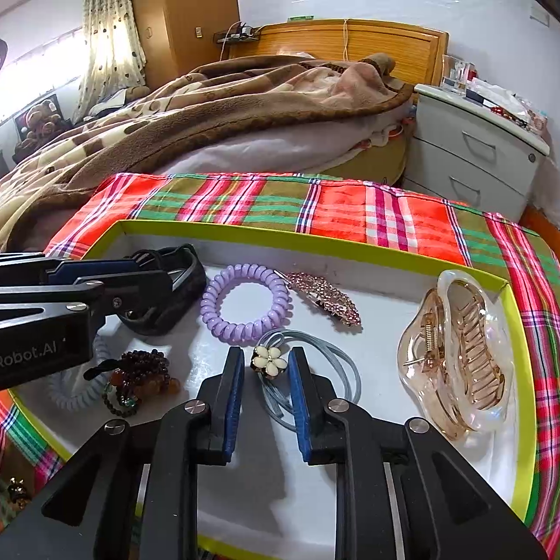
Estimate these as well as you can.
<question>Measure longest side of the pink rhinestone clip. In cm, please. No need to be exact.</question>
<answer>roughly 5 cm</answer>
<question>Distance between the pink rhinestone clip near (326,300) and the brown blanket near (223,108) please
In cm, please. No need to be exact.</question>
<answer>roughly 45 cm</answer>
